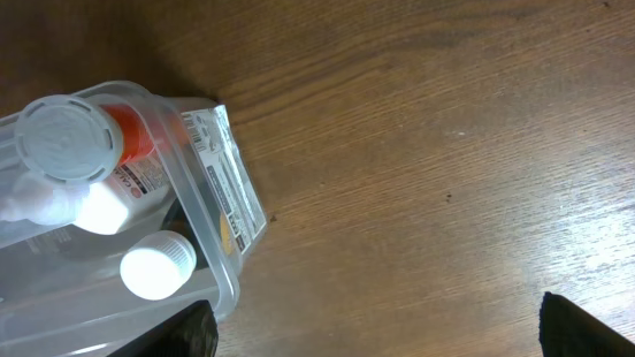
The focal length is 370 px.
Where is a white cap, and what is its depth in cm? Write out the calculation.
Location: (160, 260)
Edges: (137, 244), (180, 287)
Size in the image = sqrt((180 - 137)**2 + (287 - 244)**2) = 61 px
Physical size ~ 2.9 cm
Depth = focal length * physical size / size in the image = 370 * 2.9 / 61 = 17.6 cm
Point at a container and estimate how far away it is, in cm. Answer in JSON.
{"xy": [70, 311], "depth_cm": 28.7}
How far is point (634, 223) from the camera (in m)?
0.272
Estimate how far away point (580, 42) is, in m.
0.242
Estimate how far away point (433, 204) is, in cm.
27.9
